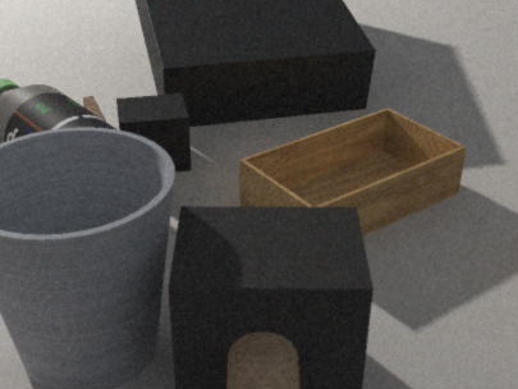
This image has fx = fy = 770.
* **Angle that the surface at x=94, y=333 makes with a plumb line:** 8°
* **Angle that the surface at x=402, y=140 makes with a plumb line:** 0°
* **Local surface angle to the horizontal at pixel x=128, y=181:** 81°
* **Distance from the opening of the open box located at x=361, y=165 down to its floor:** 3.0 centimeters
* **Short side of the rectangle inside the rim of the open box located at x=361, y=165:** 6.1 centimeters
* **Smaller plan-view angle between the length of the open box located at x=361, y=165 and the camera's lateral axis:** 36°
